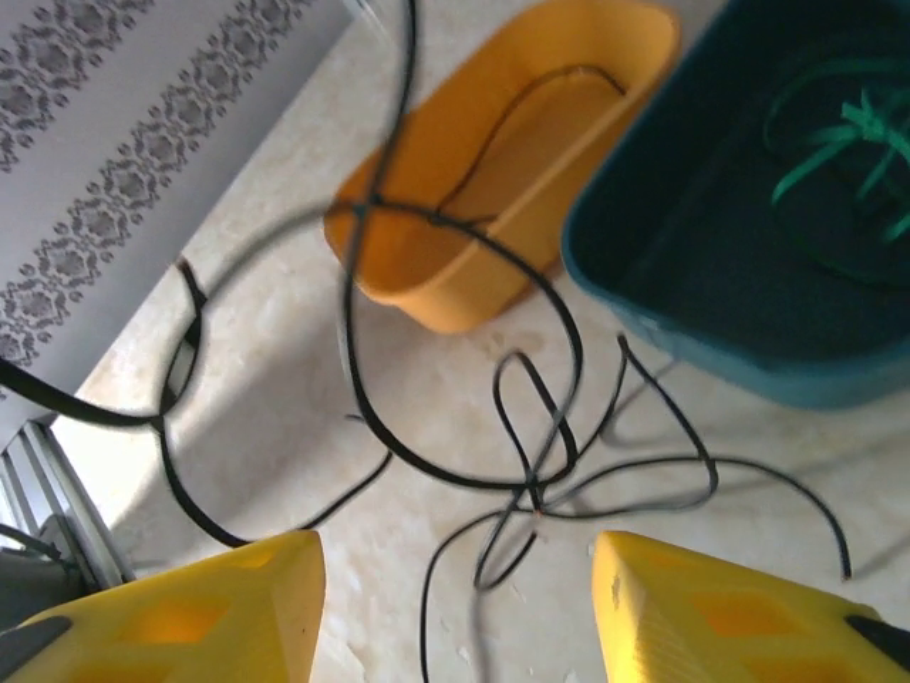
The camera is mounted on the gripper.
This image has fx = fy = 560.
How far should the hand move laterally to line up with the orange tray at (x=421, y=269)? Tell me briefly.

Around 1.0 inches to the left.

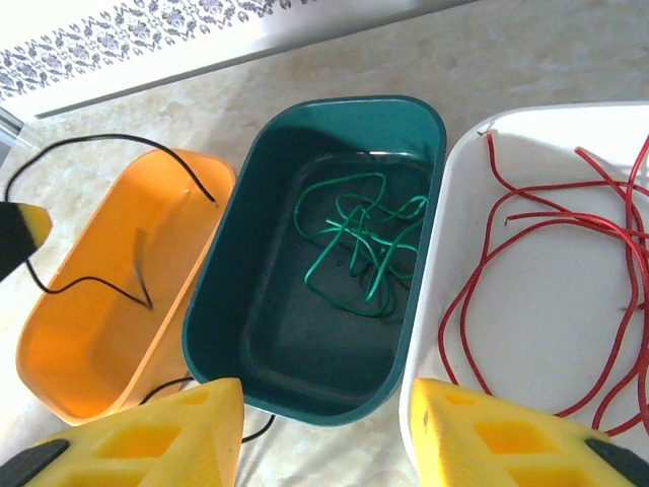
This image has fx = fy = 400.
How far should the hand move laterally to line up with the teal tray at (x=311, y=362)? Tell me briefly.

Around 0.4 inches to the left.

